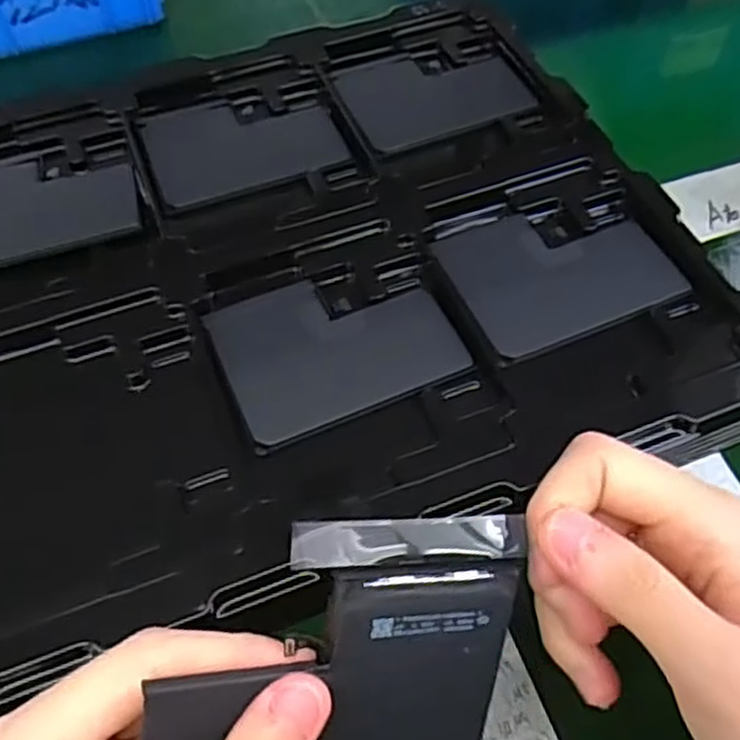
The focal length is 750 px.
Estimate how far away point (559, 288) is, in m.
0.31
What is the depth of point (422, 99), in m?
0.38
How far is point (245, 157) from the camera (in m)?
0.37
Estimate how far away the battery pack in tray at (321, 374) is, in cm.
30.1
